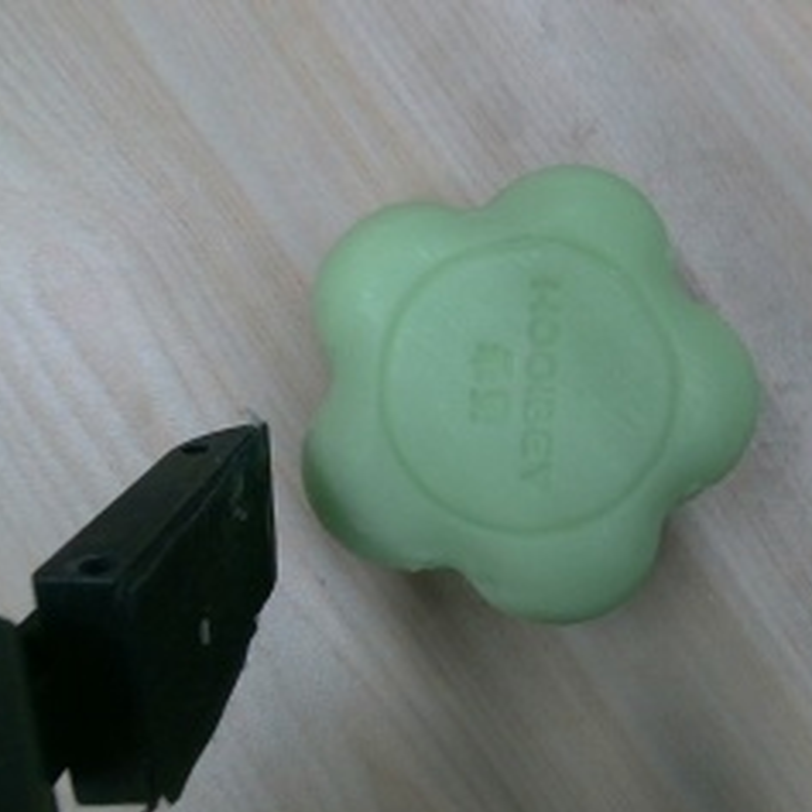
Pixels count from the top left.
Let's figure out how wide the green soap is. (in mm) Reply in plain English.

The green soap is roughly 56 millimeters across.

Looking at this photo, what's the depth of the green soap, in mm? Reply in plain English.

Measured from the camera, the green soap is 95 millimeters away.

